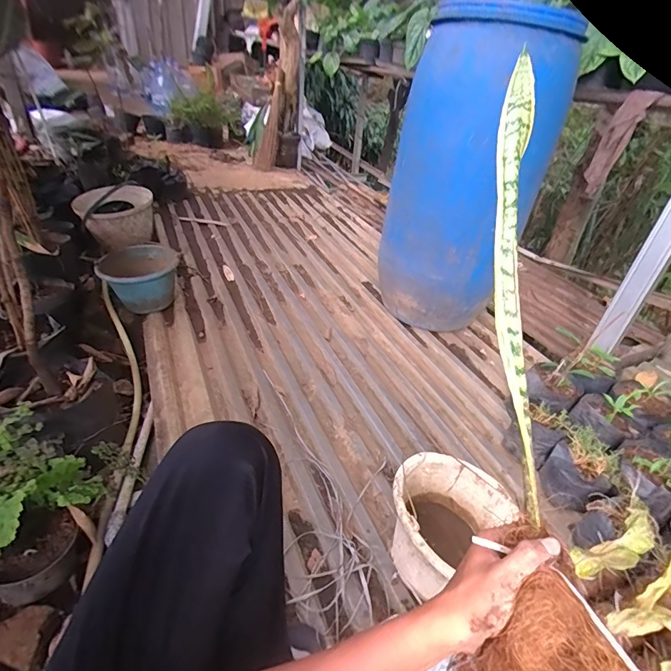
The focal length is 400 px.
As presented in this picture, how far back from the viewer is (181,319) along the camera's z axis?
1.320 meters

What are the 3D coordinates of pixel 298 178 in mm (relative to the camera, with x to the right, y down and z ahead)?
(-244, -1026, 2644)

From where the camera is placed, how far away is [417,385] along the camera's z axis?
4.016 ft

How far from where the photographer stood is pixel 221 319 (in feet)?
4.473

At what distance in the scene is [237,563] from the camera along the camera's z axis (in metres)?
0.386

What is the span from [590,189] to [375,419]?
92.7 cm

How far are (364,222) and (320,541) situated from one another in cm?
183.7

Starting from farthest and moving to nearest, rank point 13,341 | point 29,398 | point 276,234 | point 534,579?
point 276,234, point 13,341, point 29,398, point 534,579

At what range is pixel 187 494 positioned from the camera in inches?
15.20

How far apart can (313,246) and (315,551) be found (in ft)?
4.680

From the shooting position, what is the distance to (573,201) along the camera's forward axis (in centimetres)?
201.8

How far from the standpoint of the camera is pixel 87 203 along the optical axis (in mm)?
1498

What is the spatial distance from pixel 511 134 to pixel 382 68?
6.585 ft

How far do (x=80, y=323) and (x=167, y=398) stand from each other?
17.40 inches

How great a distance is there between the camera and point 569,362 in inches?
41.24

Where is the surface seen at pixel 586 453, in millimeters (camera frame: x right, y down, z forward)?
(564, 265, 909)

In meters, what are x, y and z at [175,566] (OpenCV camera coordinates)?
(-0.145, 0.209, 0.366)

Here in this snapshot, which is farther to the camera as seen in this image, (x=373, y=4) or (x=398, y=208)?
(x=373, y=4)

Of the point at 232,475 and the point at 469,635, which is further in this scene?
the point at 232,475

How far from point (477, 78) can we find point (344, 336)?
0.825 metres

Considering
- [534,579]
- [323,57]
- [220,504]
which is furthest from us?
[323,57]

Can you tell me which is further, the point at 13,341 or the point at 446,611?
the point at 13,341

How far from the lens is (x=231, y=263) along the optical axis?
5.443 ft
